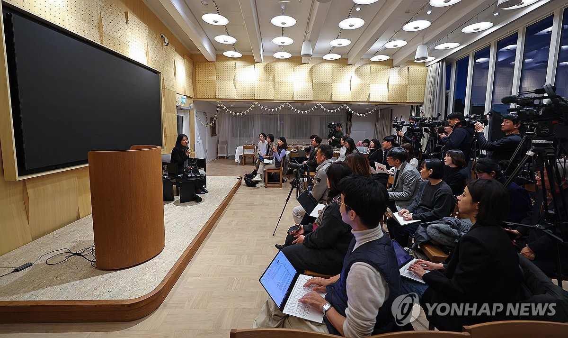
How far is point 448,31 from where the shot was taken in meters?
5.61

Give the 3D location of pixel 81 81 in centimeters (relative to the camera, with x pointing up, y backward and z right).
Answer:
(107, -340, -248)

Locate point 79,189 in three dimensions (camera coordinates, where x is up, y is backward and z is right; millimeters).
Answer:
(-268, -3645, -2694)

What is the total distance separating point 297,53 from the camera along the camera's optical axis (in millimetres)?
8531

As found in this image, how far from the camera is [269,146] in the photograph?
771 cm

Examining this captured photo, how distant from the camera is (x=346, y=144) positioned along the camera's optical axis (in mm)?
5301

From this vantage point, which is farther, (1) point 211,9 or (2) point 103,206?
(1) point 211,9

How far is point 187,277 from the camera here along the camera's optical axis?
2654mm

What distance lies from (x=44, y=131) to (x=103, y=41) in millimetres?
1768

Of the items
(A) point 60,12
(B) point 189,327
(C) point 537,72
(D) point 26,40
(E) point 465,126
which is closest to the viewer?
(B) point 189,327

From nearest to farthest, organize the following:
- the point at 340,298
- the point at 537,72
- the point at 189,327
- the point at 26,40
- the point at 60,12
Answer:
the point at 340,298 → the point at 189,327 → the point at 26,40 → the point at 60,12 → the point at 537,72

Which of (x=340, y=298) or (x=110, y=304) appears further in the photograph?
(x=110, y=304)

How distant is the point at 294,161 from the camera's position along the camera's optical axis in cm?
803

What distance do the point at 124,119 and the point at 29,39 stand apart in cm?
171

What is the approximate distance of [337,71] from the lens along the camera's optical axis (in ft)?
28.6

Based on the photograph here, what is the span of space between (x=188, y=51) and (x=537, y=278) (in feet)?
29.1

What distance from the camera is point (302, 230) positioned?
8.14 ft

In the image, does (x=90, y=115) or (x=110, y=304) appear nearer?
(x=110, y=304)

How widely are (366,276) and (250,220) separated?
3405mm

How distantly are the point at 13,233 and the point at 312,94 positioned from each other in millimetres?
7633

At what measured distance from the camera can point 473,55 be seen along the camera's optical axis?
6707 mm

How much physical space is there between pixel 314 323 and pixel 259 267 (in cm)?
164

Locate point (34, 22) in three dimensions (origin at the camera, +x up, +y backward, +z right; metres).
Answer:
(1.45, -2.75, -2.48)
